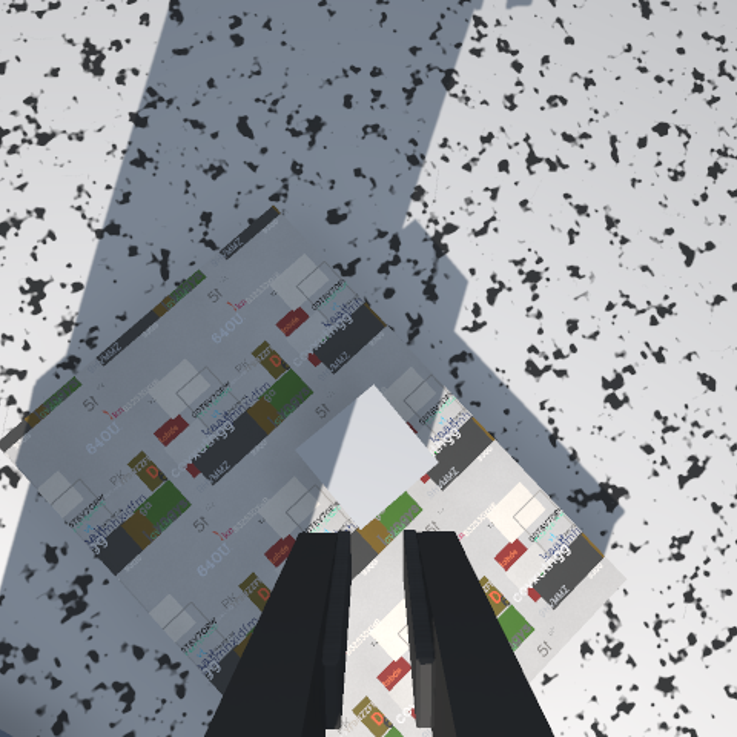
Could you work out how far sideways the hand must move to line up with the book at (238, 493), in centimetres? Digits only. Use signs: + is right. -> -5.3
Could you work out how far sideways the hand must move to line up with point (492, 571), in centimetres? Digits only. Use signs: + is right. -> 4.6
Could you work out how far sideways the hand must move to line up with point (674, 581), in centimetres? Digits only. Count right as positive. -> 12.9
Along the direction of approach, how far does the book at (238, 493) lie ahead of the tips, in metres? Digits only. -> 0.111
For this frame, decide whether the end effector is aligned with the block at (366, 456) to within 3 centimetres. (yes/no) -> Yes.
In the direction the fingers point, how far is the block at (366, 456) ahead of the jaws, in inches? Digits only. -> 3.4
